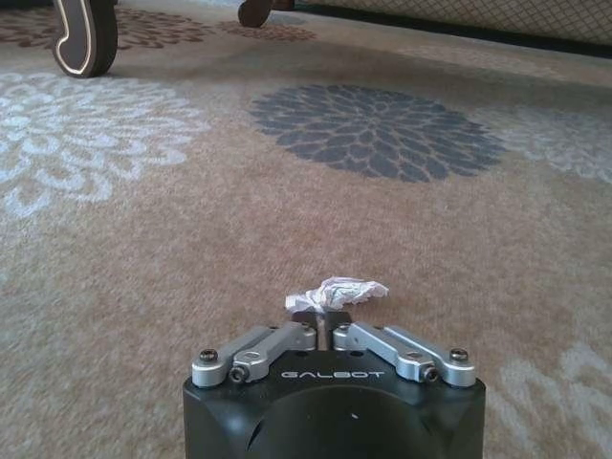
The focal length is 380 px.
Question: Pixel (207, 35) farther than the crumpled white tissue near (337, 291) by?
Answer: 71.9 cm.

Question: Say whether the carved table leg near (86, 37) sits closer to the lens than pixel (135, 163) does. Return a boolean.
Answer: False

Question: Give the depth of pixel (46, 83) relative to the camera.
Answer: 57.4 cm.

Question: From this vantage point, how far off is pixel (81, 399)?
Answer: 19.5 cm.

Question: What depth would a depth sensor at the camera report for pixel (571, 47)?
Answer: 140.0 cm.

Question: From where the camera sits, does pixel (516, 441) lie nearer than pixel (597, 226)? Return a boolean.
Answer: True

